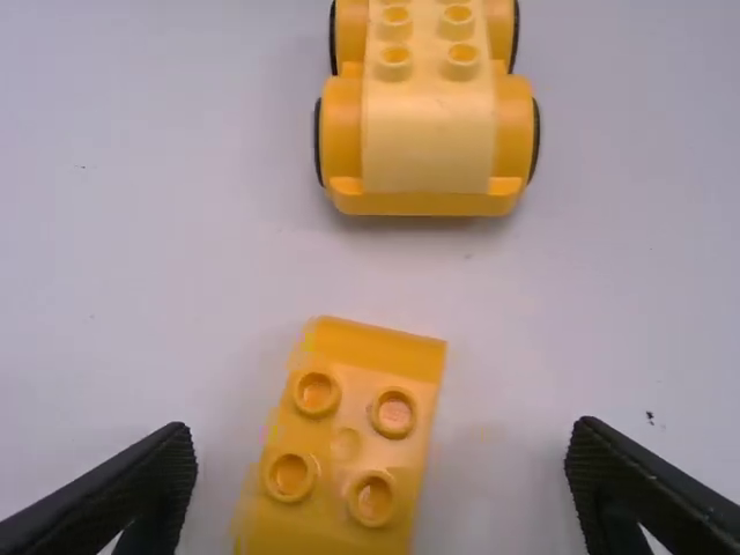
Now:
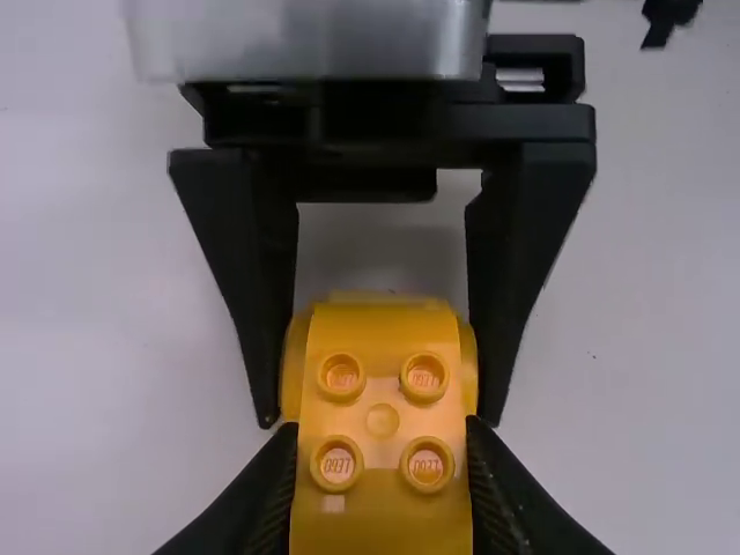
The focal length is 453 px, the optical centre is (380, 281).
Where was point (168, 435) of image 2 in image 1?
[251, 113]
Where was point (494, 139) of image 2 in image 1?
out of view
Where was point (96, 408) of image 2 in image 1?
[188, 97]
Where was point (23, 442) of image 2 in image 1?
[129, 118]
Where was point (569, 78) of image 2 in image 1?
moved
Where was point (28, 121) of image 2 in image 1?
out of view
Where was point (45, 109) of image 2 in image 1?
out of view
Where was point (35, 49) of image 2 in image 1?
out of view
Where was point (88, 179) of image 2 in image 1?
out of view
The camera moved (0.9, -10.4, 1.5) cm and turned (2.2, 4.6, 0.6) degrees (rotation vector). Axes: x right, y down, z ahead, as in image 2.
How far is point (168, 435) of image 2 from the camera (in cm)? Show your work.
Match in image 1: (251, 113)
Lens distortion: small
With the camera's turn undone = (251, 113) rotated by (-2.2, -4.6, -0.6) degrees = (211, 130)
Shift in y = 130 - 435 = -305 px
Pixels from centre = 130 - 281 = -151 px
Depth = (focal length * move down - pixels from centre * move ahead) / shift = (453 * (-10.4) - (-151) * 1.5) / (-305) = (-4711.2 - (-226.5)) / (-305) = -4484.7 / (-305) = 14.7 cm
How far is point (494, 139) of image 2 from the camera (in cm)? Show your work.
Match in image 1: out of view, so can't triangulate
Depth by eye: about 10.3 cm
